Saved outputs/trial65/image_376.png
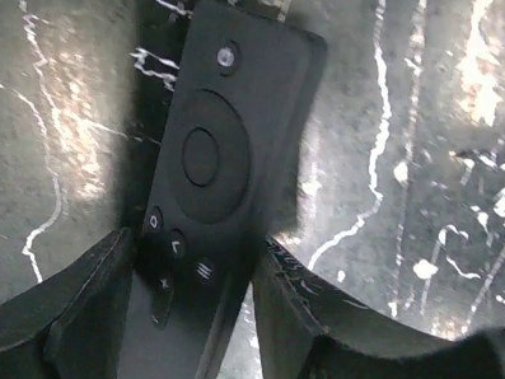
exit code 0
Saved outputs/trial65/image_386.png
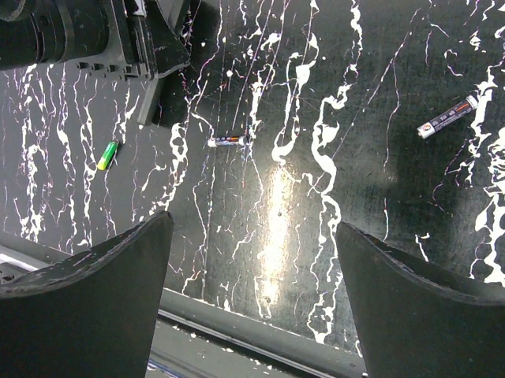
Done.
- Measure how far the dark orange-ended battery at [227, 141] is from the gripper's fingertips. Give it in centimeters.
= 18.6
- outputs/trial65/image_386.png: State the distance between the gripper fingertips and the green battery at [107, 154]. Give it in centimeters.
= 32.0
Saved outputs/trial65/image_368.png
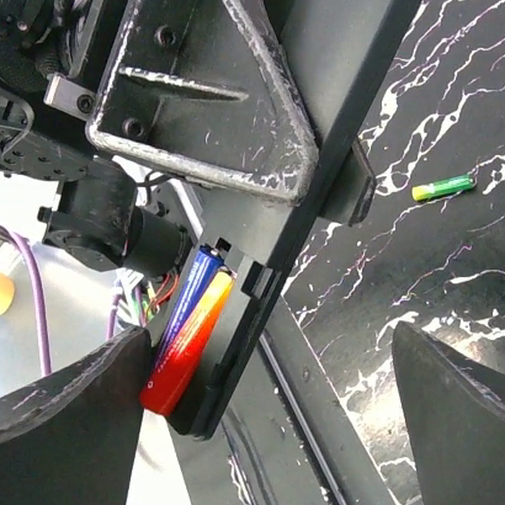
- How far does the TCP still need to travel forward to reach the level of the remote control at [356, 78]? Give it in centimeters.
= 2.4
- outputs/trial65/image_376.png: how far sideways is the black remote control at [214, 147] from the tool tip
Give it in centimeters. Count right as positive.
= 0.6
